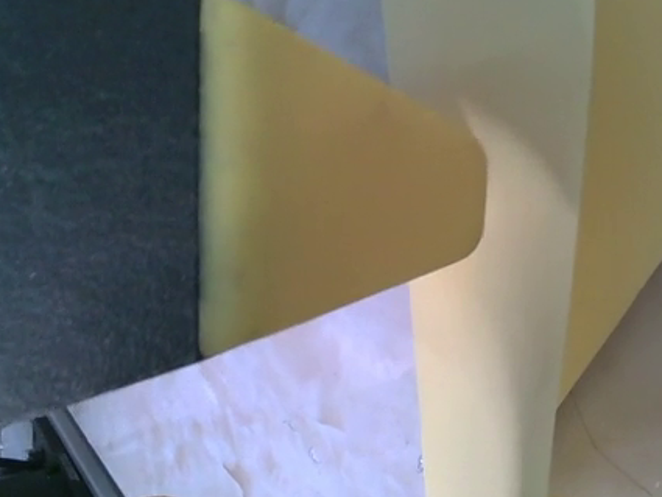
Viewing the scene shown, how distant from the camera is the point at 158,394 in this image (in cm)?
32.3

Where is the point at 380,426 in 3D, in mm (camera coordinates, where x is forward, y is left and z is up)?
(184, -15, -54)

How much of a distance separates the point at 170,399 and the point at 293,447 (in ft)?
0.367

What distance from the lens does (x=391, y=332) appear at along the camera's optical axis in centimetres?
18.1

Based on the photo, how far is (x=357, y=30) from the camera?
0.196m

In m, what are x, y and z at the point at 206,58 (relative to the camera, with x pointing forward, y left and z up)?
(0.053, 0.010, 0.016)

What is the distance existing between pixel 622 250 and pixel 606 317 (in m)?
0.014

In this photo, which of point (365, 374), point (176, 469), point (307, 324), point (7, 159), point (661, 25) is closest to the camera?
point (7, 159)

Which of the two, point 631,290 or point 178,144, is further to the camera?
point 631,290

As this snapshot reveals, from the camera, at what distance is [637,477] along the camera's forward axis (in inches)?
4.76

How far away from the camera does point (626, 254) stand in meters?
0.122

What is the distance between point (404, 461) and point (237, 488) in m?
0.108

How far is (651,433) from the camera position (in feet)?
0.391

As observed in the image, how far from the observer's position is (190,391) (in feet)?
0.957

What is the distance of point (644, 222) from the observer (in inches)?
4.70

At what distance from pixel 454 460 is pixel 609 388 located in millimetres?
45

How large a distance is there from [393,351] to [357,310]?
20 millimetres

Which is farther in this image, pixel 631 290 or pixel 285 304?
pixel 631 290

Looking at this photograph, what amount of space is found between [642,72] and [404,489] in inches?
4.93

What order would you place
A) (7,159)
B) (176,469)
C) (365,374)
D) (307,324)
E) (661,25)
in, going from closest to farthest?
1. (7,159)
2. (661,25)
3. (365,374)
4. (307,324)
5. (176,469)

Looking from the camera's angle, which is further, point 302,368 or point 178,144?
point 302,368

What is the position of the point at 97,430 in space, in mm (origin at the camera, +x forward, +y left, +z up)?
(407, 157, -123)

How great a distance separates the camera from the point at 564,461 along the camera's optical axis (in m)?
0.134
